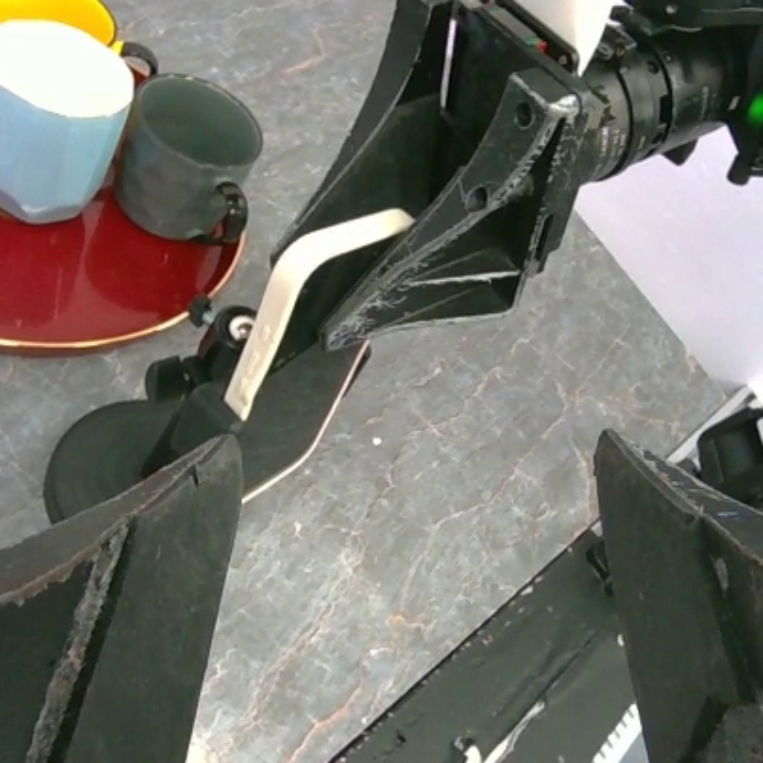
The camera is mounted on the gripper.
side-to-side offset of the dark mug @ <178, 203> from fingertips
Something like 6.7 inches left.
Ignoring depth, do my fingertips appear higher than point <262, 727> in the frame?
Yes.
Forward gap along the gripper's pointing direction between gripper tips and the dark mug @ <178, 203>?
Approximately 13.1 inches.
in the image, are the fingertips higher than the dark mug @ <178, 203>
No.
